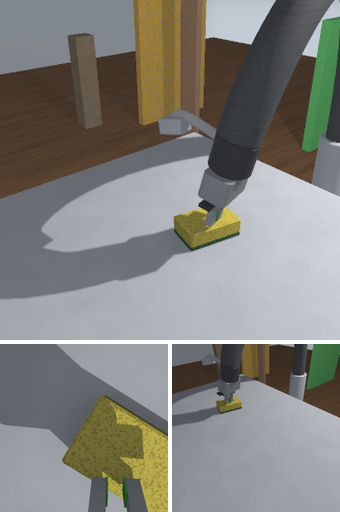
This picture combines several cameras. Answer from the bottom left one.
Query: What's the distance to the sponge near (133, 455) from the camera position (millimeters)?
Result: Depth: 141 mm.
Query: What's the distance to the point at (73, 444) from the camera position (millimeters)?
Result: Depth: 147 mm.
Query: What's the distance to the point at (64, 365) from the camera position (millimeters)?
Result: Depth: 169 mm.
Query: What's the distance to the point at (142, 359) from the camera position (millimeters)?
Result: Depth: 157 mm.
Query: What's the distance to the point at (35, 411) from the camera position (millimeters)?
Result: Depth: 181 mm.
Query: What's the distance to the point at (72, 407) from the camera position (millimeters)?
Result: Depth: 175 mm.
